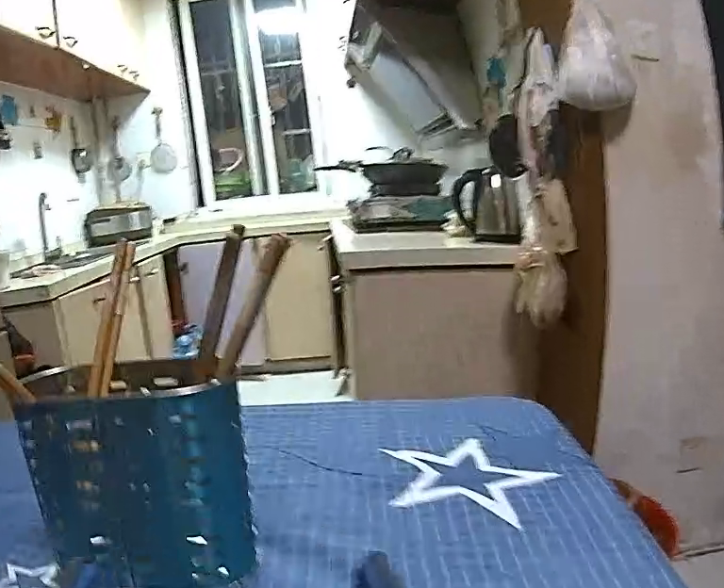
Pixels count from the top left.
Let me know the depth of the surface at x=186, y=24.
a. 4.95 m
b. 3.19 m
b

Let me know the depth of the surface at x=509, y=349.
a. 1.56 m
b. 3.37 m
a

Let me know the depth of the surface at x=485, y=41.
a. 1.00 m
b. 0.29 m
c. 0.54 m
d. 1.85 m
d

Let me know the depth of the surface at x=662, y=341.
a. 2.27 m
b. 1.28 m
b

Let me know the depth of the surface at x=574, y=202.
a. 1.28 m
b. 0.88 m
a

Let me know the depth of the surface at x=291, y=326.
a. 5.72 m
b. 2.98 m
b

